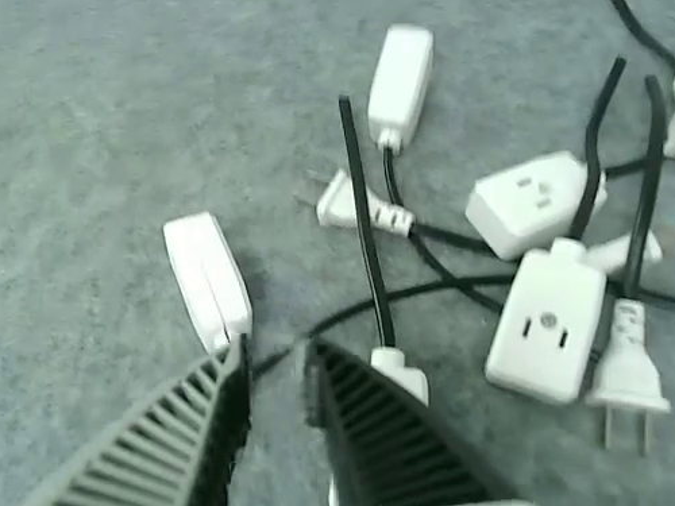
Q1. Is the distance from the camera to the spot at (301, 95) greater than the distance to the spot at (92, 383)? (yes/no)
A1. Yes.

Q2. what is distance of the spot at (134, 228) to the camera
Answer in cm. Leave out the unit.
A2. 27.4

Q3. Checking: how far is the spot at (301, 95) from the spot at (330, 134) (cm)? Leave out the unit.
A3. 3.1

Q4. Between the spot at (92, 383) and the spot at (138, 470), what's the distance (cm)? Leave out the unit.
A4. 16.5

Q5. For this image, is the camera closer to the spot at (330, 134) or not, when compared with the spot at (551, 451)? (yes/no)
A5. No.

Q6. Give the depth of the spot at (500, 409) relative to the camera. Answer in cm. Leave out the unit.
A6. 22.3

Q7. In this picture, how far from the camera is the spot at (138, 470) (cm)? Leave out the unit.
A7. 8.7

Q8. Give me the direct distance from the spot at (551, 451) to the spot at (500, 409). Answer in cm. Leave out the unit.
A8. 2.1

